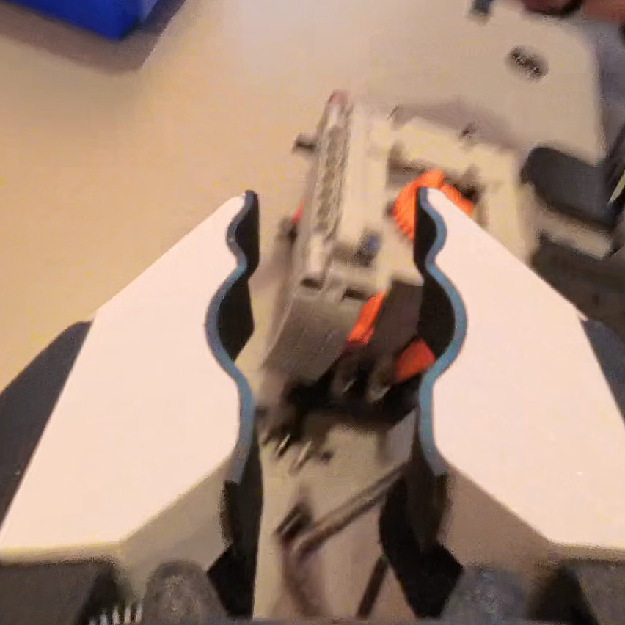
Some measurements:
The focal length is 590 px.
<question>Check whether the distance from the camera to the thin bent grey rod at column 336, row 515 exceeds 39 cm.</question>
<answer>no</answer>
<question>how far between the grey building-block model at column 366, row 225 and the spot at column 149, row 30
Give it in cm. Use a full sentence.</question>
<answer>The actual distance between the grey building-block model at column 366, row 225 and the spot at column 149, row 30 is close to 25.2 cm.</answer>
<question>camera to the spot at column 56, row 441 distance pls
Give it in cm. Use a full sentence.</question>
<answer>The camera sees the spot at column 56, row 441 at a depth of 7.7 cm.</answer>
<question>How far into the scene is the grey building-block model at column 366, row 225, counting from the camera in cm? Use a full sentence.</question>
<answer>The grey building-block model at column 366, row 225 appears at a camera distance of 20.0 cm.</answer>
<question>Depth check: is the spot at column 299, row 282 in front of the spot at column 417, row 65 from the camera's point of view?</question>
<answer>yes</answer>
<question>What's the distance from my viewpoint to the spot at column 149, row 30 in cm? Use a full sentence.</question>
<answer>The spot at column 149, row 30 sits 36.3 cm from the camera.</answer>
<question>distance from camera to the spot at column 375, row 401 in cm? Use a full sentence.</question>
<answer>Looking through the camera, the spot at column 375, row 401 is about 26.0 cm away.</answer>
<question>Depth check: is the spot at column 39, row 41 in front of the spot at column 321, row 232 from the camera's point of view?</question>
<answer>no</answer>
